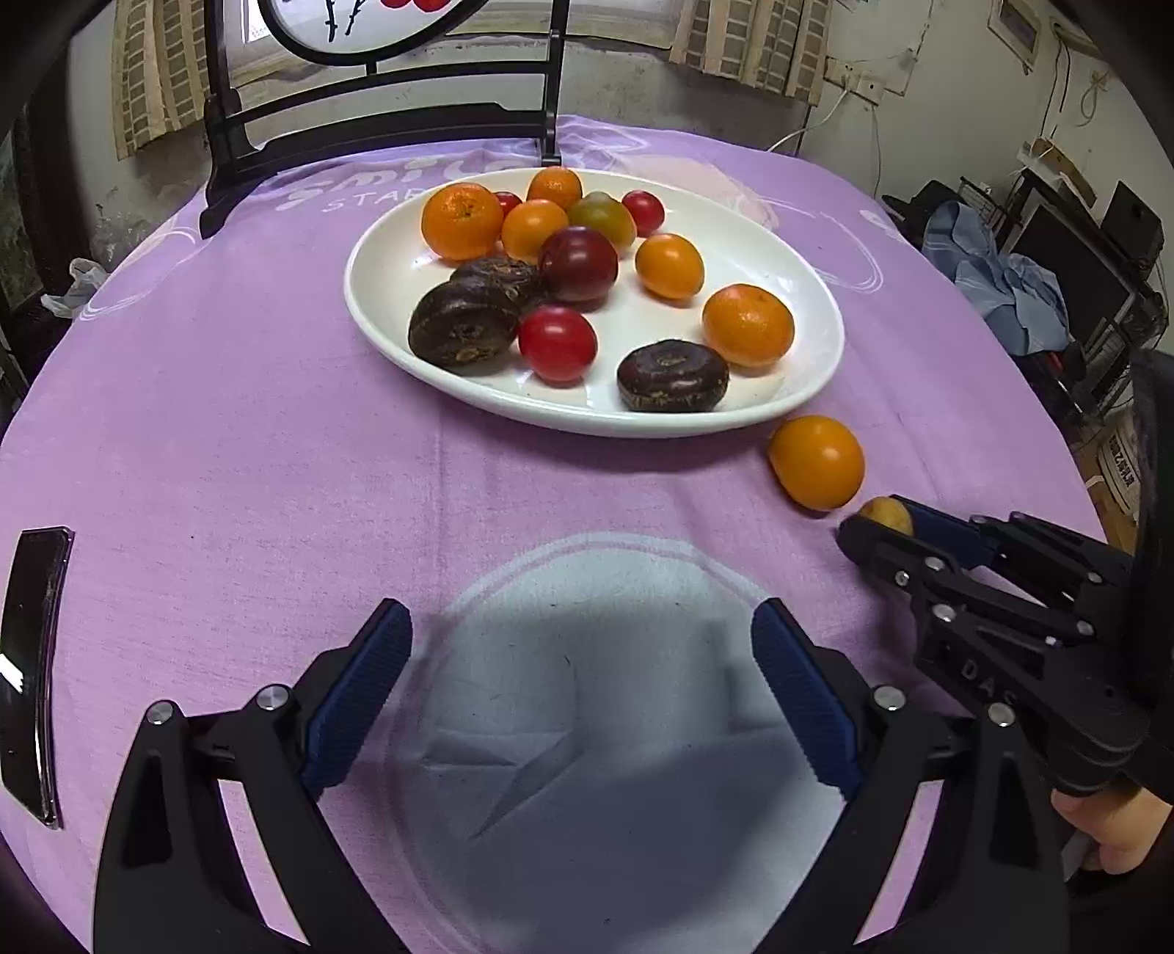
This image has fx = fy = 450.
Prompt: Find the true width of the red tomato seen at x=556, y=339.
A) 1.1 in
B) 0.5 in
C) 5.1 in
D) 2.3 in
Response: A)

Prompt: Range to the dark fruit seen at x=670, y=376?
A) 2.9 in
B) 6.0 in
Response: B)

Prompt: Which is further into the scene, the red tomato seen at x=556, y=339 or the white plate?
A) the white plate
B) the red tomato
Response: A)

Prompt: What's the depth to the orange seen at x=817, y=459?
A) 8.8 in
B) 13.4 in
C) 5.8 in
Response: C)

